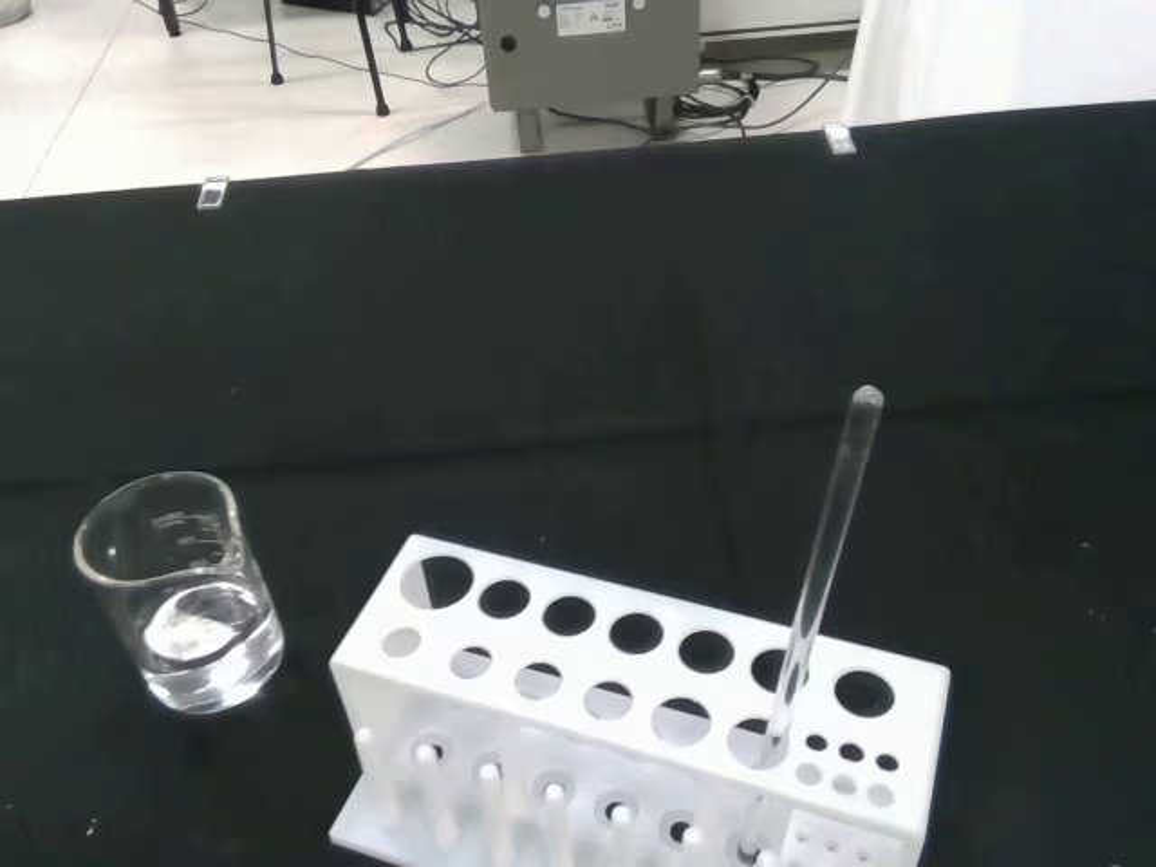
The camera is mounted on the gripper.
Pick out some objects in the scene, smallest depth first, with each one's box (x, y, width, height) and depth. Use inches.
white test tube rack: [331, 536, 619, 331], 16.2 in
glass beaker: [74, 471, 210, 242], 20.4 in
gray metal box: [479, 0, 222, 110], 86.2 in

